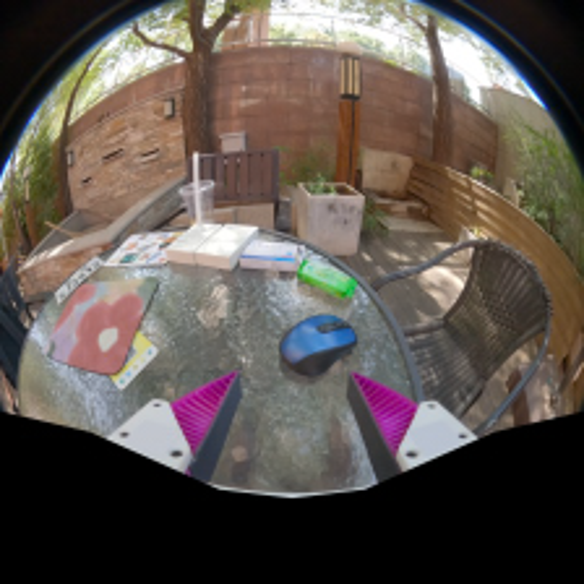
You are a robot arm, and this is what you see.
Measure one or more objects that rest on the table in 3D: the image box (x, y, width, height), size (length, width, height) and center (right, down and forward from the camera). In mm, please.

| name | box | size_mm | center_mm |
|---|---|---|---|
| blue computer mouse | [279, 315, 78, 60] | [80, 53, 32] | [29, 60, 249] |

